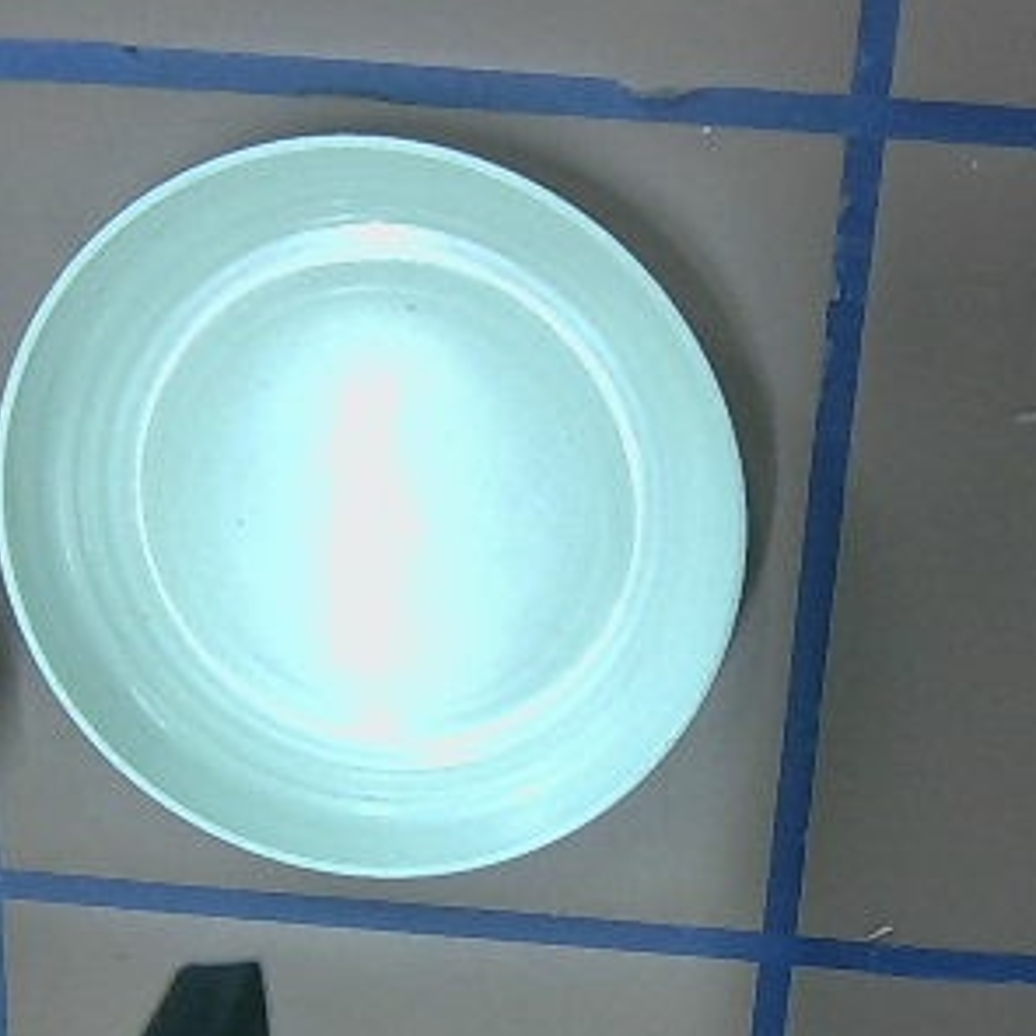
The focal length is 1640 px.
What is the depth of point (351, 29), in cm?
41.1
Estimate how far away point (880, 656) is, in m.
0.454
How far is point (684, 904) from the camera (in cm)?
47.9
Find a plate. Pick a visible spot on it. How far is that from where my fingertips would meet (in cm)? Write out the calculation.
Where the fingertips would meet: pixel (758, 990), depth ≈ 15.9 cm
Plate: pixel (369, 484), depth ≈ 43.9 cm
Forward = object depth − fingertip depth = 43.9 − 15.9 = 28.0 cm
Right of the fingertips ≈ -8.4 cm
Down from the fingertips ≈ -6.8 cm
Total distance = √(forward² + right² + down²) = √(28.0² + (-8.4)² + (-6.8)²) = 30.0 cm
